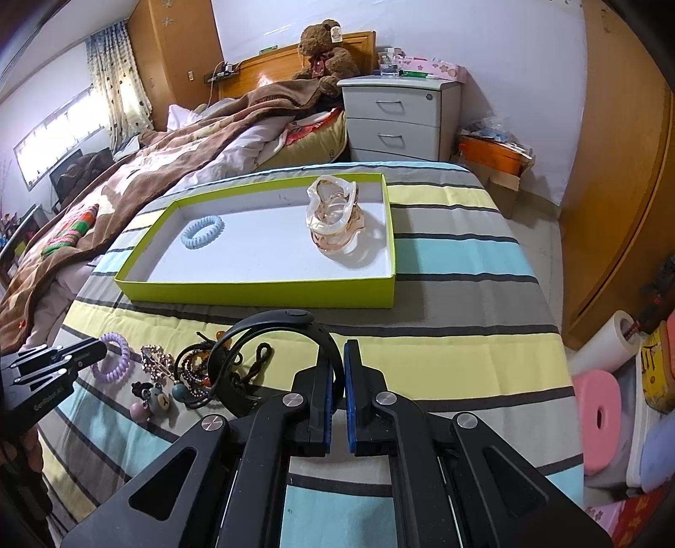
Along the camera's viewing axis, the spot at (370, 244) is 23.0 centimetres out.
The 3D distance between the spot at (554, 302) and the spot at (473, 152) comes to 68.2 centimetres.
Between the spot at (160, 240) and the spot at (475, 98), the more distant from the lens is the spot at (475, 98).
